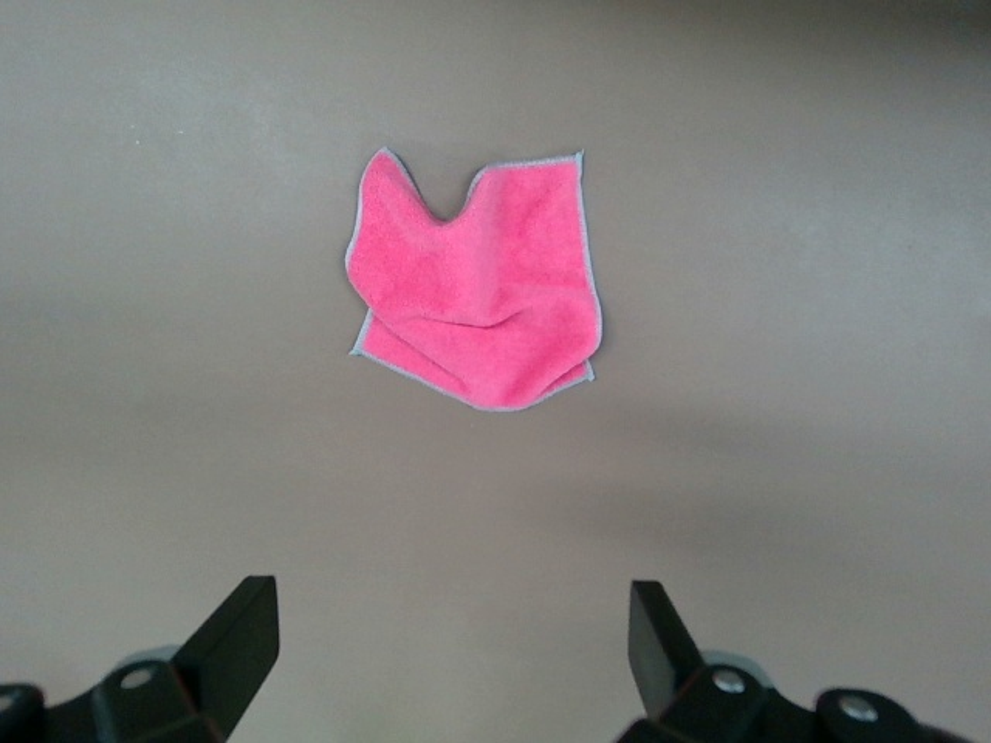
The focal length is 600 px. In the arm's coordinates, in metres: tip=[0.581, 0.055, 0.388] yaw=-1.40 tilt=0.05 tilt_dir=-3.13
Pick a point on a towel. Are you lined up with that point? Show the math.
Towel: at (483, 301)
Going straight down, the gripper lands at: (486, 368)
Error right in the picture: about -0.002 m
Error up in the picture: about 0.061 m
Picture right, in the arm's axes = (cos(yaw), sin(yaw)) = (cos(-1.40), sin(-1.40)) = (0.170, -0.985)
Picture up, in the arm's axes = (-sin(yaw), cos(yaw)) = (0.985, 0.170)
Move = error right * picture right + error up * picture up = -0.002 * (0.170, -0.985) + 0.061 * (0.985, 0.170) = (0.060, 0.012) m
Goal = tip + move = (0.581, 0.055) + (0.060, 0.012) = (0.641, 0.067) m
Length of the move = sqrt(0.060^2 + 0.012^2) = 0.061 m
Lined up (within 0.02 m)? 0.061 >= 0.02, so no
